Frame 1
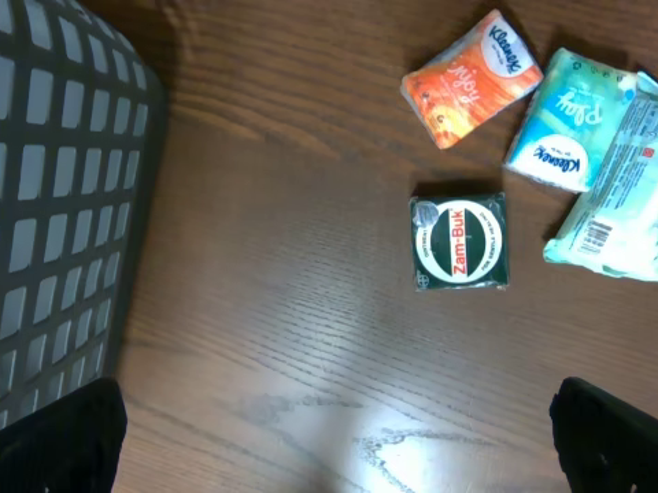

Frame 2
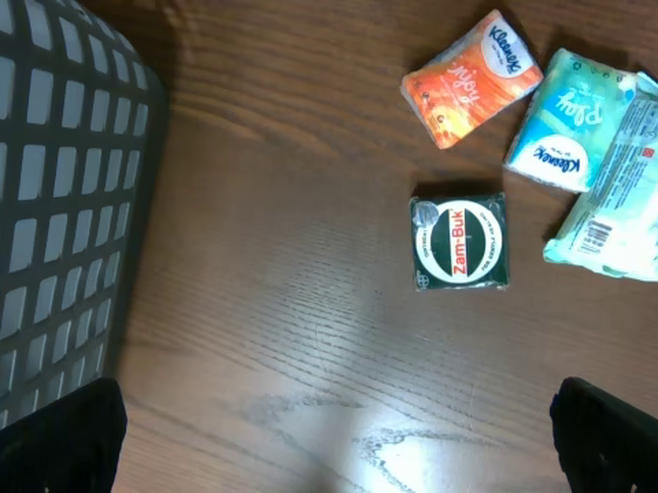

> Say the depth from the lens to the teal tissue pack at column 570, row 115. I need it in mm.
265 mm
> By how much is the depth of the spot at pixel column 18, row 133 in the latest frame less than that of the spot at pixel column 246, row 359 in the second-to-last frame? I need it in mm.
169 mm
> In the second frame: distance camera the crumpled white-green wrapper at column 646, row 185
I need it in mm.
257 mm
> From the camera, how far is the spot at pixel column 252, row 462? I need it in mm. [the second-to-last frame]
375 mm
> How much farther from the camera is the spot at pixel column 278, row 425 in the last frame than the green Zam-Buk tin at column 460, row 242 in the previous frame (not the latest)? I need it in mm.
72 mm
